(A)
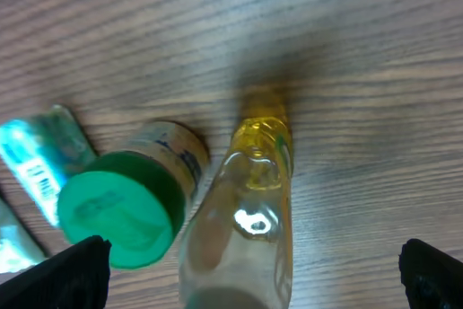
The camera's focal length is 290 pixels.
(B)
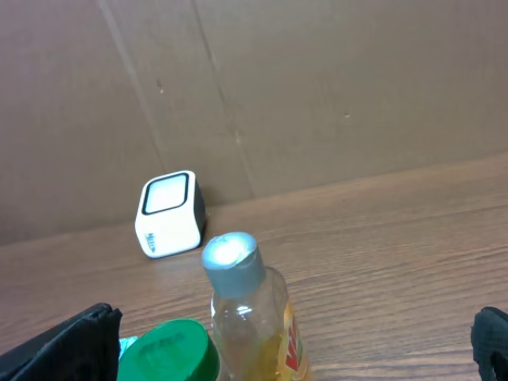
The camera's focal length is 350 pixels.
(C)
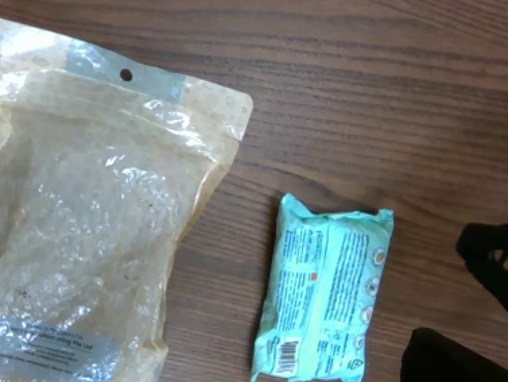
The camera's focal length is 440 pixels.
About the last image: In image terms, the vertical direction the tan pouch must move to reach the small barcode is down.
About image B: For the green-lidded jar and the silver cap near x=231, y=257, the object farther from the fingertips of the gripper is the green-lidded jar.
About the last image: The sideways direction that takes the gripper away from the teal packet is left.
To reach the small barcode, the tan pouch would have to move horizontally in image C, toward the right.
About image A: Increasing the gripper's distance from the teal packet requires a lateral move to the right.
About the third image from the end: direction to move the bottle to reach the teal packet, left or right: left
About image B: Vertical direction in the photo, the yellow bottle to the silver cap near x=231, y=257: up.
